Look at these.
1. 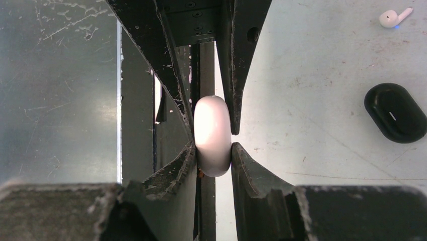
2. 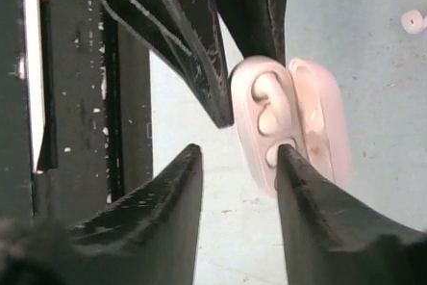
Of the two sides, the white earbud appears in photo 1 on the right.
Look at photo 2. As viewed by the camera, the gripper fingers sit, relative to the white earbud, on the left.
